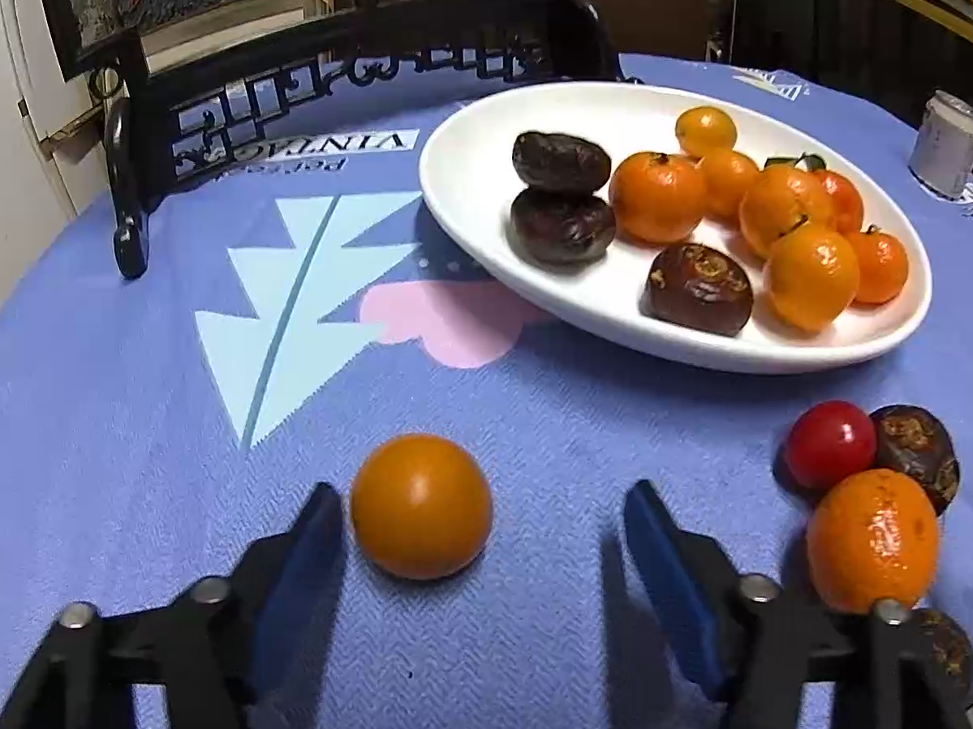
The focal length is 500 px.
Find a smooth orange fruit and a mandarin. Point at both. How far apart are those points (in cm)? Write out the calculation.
Smooth orange fruit: at (421, 504), depth ≈ 10.8 cm
Mandarin: at (872, 551), depth ≈ 8.9 cm
Gap across the image ≈ 11.1 cm
Depth gap = 10.8 - 8.9 = 1.9 cm
Distance = √(gap across the image² + depth gap²) = √(11.1² + 1.9²) = 11.3 cm
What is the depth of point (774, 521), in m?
0.128
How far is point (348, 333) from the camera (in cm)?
18.8
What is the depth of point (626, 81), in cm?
33.6
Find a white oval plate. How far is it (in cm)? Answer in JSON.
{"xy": [467, 157], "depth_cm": 23.7}
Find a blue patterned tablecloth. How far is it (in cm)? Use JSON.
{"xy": [492, 683], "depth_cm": 10.5}
